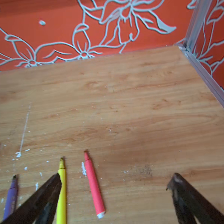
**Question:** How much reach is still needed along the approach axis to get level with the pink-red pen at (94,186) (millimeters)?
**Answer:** 94

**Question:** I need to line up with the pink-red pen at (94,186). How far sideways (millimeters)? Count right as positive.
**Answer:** -41

